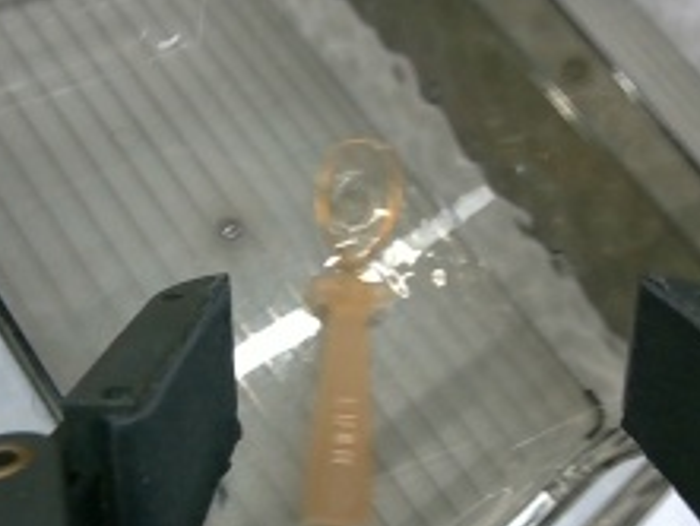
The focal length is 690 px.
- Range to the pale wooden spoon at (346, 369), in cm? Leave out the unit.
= 20.9
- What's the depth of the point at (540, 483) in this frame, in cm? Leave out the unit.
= 21.9
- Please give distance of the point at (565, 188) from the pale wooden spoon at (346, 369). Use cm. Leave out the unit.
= 8.6
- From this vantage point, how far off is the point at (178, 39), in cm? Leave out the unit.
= 26.2
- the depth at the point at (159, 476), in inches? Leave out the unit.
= 2.8
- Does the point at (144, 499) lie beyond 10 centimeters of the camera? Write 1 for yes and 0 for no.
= 0
